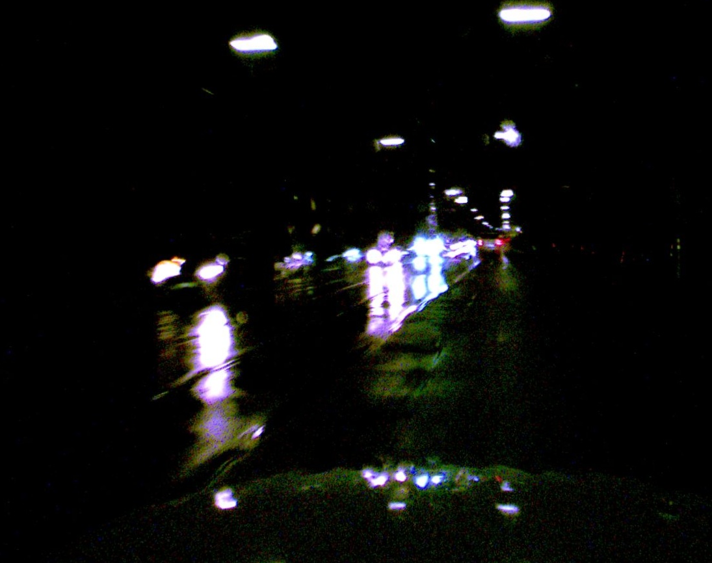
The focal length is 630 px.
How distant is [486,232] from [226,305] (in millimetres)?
40863

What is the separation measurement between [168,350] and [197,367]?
172cm

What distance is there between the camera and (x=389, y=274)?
3826 cm

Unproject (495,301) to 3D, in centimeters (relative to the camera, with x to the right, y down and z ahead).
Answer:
(345, 50, 1537)

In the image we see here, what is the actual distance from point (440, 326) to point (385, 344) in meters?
2.39

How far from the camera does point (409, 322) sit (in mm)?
11434

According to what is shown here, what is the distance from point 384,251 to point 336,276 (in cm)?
483

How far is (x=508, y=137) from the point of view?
47.4 m

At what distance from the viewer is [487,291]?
1835 cm

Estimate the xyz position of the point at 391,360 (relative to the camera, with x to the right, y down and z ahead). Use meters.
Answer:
(0.47, 0.98, 8.11)

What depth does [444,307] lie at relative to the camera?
14141mm

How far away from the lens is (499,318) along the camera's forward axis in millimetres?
12126

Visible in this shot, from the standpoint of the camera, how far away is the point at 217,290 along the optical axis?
57.5 feet

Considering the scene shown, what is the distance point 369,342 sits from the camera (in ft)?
30.6

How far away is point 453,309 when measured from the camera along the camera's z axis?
1389cm

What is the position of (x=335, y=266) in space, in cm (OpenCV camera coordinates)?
(-114, -96, 3922)

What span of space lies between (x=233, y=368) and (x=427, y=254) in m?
48.3
